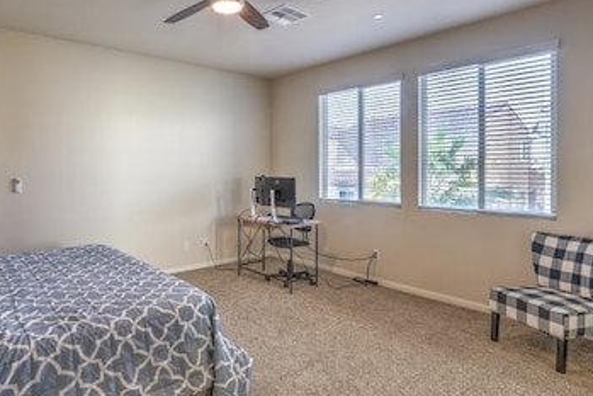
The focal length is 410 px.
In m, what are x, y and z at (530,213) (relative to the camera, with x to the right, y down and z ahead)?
(1.90, 0.11, 3.64)

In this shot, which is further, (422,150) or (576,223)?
(422,150)

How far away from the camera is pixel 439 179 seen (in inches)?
166

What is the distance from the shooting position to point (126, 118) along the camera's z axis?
14.1ft

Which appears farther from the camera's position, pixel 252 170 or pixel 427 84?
pixel 252 170

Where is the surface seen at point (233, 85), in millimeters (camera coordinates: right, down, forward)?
(-882, -1529, 5329)

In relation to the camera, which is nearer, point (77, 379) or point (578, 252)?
point (77, 379)

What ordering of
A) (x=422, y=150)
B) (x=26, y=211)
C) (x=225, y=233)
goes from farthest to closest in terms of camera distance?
(x=225, y=233) → (x=422, y=150) → (x=26, y=211)

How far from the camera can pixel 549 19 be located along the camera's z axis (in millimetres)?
3398

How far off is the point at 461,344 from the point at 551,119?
75.1 inches

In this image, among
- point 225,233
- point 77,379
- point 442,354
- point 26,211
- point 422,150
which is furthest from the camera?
point 225,233

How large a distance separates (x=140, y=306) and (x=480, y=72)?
3.50 meters

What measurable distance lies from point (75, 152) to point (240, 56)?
211 cm

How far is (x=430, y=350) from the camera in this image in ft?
10.1

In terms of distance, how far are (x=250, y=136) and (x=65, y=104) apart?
2.45 meters

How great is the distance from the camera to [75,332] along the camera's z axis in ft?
5.32

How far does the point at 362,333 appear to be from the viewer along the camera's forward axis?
3337 millimetres

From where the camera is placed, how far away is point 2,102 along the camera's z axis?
3420 millimetres

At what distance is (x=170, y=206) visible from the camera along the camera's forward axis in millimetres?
4777

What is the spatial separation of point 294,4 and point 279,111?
101 inches

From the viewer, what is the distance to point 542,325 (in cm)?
284

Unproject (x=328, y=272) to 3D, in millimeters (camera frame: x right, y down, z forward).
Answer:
(350, 897, 5138)

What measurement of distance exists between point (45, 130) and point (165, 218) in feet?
5.40
